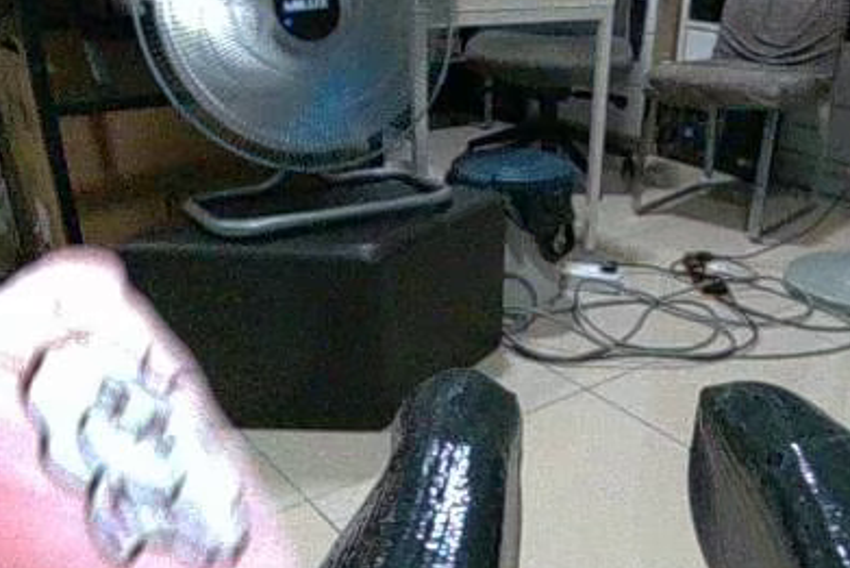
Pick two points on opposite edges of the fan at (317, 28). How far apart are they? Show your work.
True size ~ 42.1 cm
Opposite edges: (148, 60), (452, 3)
Apparent size = sqrt((452 - 148)**2 + (60 - 3)**2) = 309 px
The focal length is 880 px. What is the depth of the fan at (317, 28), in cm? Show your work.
Depth = focal length * true size / apparent size = 880 * 42.1 / 309 = 119.9 cm
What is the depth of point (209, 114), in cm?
116.3
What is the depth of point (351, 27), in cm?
120.9
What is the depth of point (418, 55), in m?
1.254
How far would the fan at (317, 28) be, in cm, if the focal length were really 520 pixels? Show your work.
Depth = focal length * true size / apparent size = 520 * 42.1 / 309 = 70.8 cm
